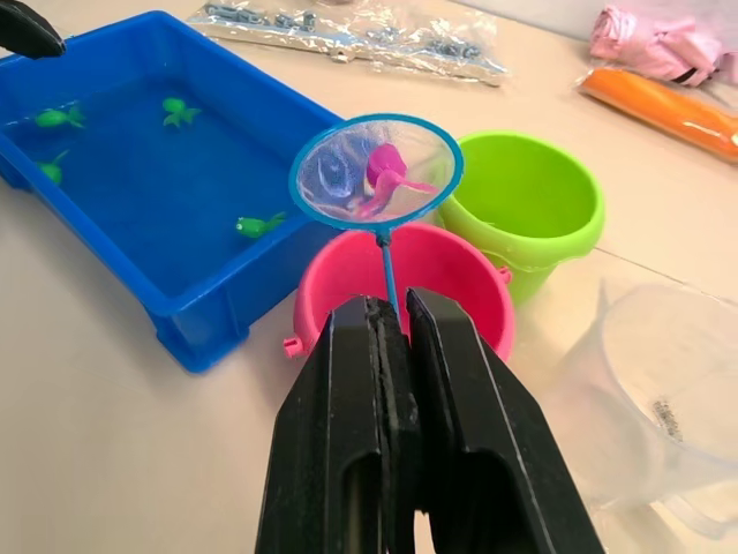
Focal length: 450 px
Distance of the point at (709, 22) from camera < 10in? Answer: No
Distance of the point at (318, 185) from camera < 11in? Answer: Yes
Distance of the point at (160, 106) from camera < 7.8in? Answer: No
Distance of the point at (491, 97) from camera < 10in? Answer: No
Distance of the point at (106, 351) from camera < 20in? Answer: Yes
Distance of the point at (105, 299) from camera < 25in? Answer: Yes
